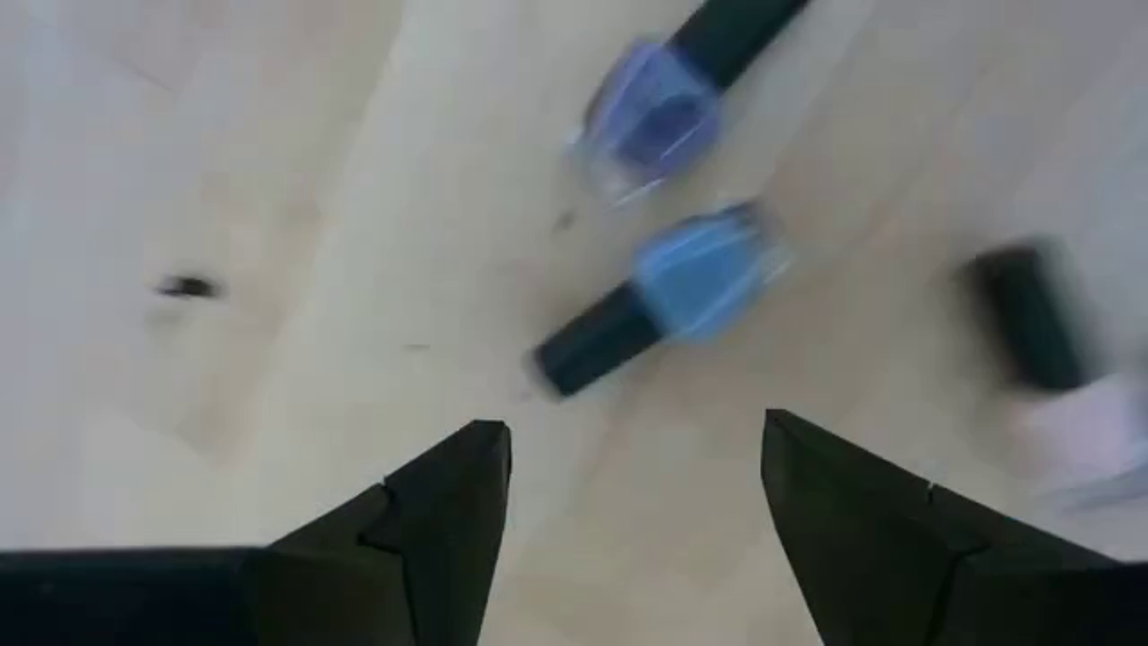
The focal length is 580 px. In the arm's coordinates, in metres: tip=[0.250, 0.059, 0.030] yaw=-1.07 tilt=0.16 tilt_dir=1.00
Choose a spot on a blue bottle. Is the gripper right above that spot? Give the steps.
Blue bottle: pixel (673, 300)
Where the gripper would land: (630, 367)
Error right in the picture ~ 0.010 m
Error up in the picture ~ 0.020 m
Picture right, in the arm's axes = (cos(yaw), sin(yaw)) = (cos(-1.07), sin(-1.07)) = (0.480, -0.877)
Picture up, in the arm's axes = (-sin(yaw), cos(yaw)) = (0.877, 0.480)
Move = error right * picture right + error up * picture up = 0.010 * (0.480, -0.877) + 0.020 * (0.877, 0.480) = (0.022, 0.001) m
Goal = tip + move = (0.250, 0.059) + (0.022, 0.001) = (0.272, 0.060) m
Length of the move = sqrt(0.022**2 + 0.001**2) = 0.022 m
Lined up (within 0.02 m)? 0.022 >= 0.02, so no
